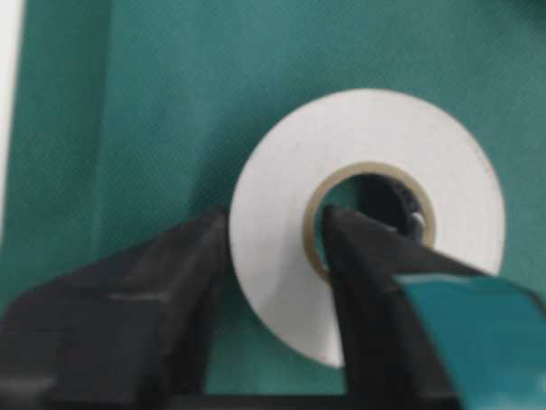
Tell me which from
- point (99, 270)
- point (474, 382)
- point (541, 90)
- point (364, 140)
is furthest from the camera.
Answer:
point (541, 90)

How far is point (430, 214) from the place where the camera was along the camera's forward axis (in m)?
0.16

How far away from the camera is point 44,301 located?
0.319 ft

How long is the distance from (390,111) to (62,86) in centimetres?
9.3

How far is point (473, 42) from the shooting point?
0.573 feet

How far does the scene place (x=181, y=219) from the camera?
16.8 centimetres

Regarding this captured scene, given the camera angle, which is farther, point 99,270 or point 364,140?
point 364,140

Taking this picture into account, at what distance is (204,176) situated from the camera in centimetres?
16.9

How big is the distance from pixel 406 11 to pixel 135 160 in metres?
0.09

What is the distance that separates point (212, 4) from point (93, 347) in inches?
4.69

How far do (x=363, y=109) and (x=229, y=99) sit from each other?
4.0 cm

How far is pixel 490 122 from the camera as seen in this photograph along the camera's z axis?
0.18m

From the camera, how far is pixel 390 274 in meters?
0.10

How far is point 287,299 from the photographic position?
0.15 meters

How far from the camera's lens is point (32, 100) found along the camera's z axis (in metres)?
0.16

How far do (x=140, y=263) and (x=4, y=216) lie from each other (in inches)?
2.97

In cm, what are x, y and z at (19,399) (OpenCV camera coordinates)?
(-3.6, 2.8, 8.2)

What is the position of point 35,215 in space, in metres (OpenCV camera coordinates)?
(-0.068, 0.003, 0.164)

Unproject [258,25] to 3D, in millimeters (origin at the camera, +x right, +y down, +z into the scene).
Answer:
(-4, -53, 169)

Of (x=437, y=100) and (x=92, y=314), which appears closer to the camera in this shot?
(x=92, y=314)

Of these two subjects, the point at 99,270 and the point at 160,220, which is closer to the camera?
the point at 99,270

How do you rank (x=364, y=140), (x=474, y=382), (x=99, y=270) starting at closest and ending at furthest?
(x=474, y=382), (x=99, y=270), (x=364, y=140)
